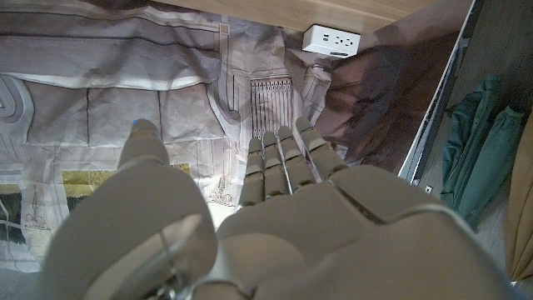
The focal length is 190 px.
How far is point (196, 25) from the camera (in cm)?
52.5
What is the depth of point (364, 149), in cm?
65.7
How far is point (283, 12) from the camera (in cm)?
44.7
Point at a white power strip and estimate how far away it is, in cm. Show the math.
Position in the image: (332, 38)
Edges: (303, 36), (358, 47)
Apparent span = √((358 − 303)² + (47 − 36)²) = 56 px
Physical span ≈ 15.4 cm
Distance = focal length × physical span / apparent span = 190 × 15.4 / 56 = 52.2 cm
